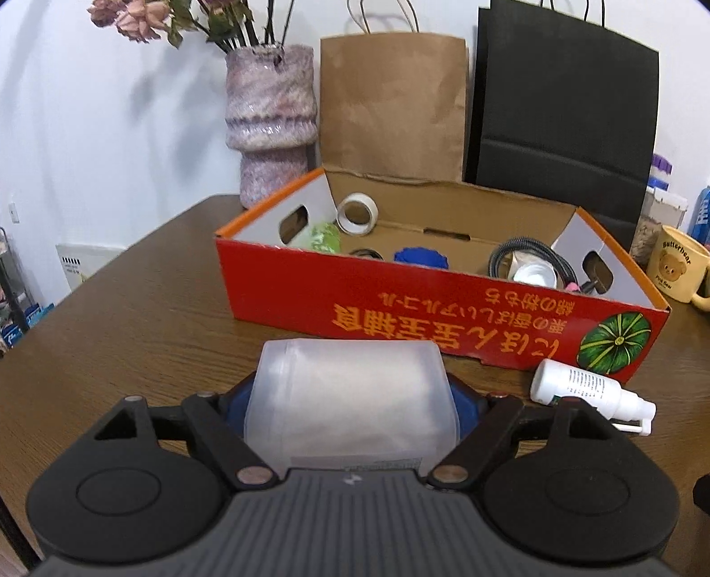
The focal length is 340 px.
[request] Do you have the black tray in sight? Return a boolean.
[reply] False
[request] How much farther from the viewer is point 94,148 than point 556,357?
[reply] 0.389 metres.
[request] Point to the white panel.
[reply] 83,265
